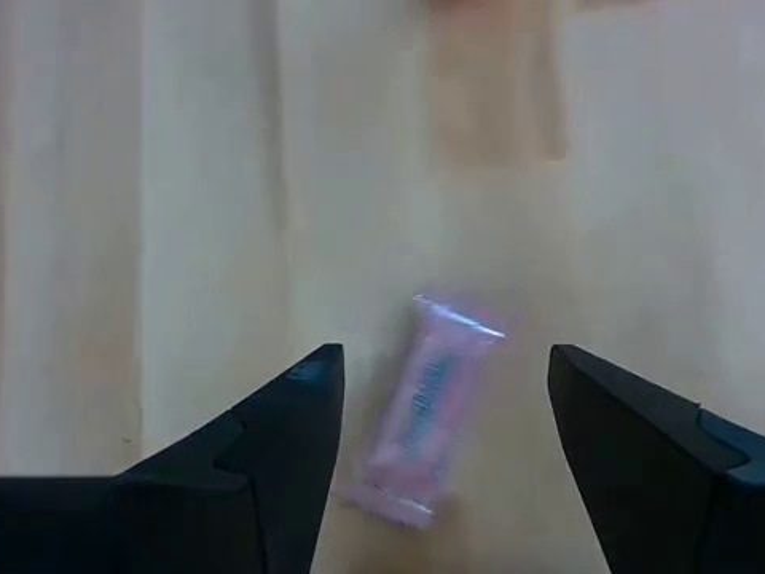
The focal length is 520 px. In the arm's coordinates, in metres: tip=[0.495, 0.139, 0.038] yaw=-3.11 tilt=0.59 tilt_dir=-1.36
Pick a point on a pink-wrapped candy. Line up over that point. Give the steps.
Pink-wrapped candy: at (400, 487)
Where the gripper would land: (463, 382)
Error right in the image ≈ -0.017 m
Error up in the image ≈ -0.027 m
Image right, in the arm's axes = (cos(yaw), sin(yaw)) = (cos(-3.11), sin(-3.11)) = (-1.000, -0.032)
Image up, in the arm's axes = (-sin(yaw), cos(yaw)) = (0.032, -1.000)
Move = error right × image right + error up × image up = -0.017 × (-1.000, -0.032) + (-0.027) × (0.032, -1.000) = (0.016, 0.028) m
Goal = tip + move = (0.495, 0.139) + (0.016, 0.028) = (0.511, 0.167) m
Length of the move = √(0.016² + 0.028²) = 0.032 m
Already lined up (within 0.02 m)? 0.032 ≥ 0.02, so no
